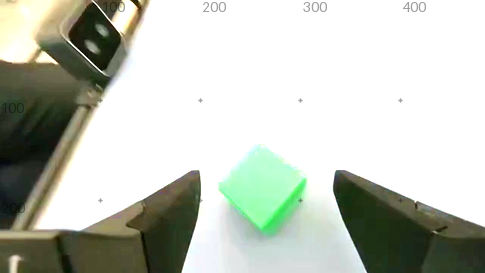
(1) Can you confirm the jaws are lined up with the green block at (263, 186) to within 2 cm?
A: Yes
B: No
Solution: A
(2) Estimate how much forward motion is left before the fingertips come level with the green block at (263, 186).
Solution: 0.9 cm
